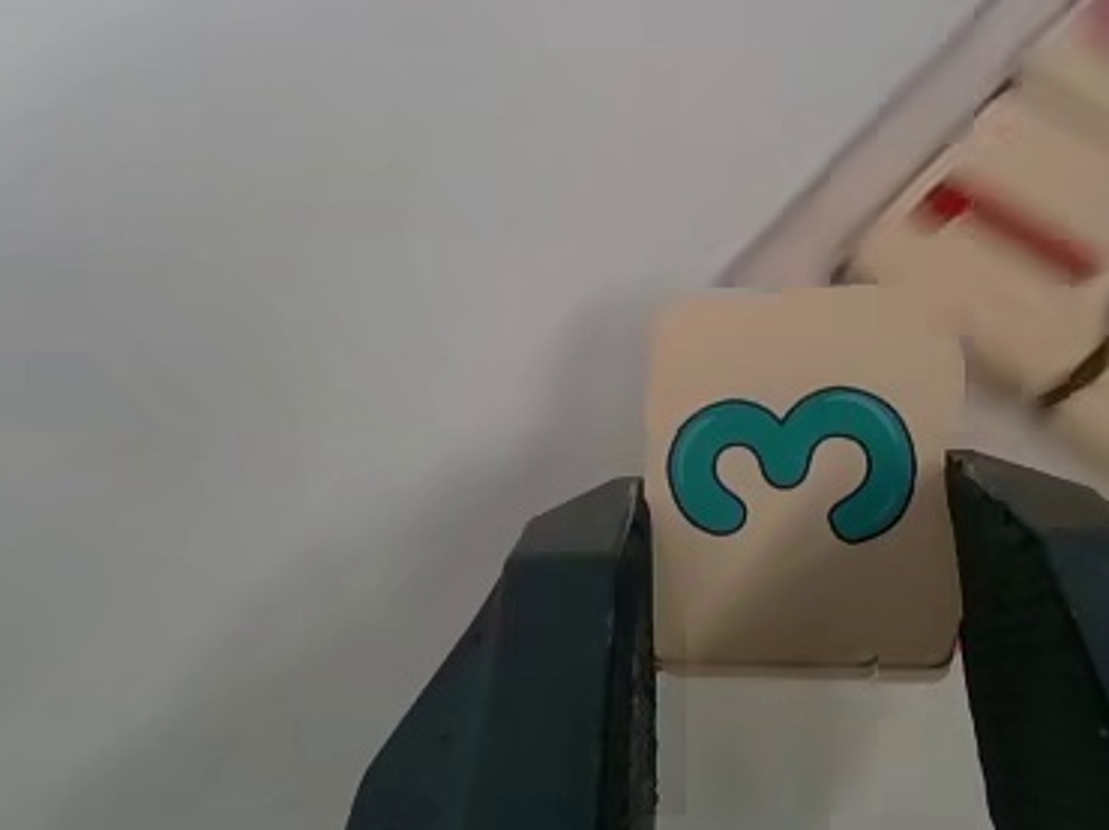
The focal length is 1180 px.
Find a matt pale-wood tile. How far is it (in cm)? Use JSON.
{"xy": [807, 525], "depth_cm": 9.6}
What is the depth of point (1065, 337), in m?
0.133
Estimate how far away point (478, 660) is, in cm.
7.2
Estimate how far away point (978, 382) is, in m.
0.131
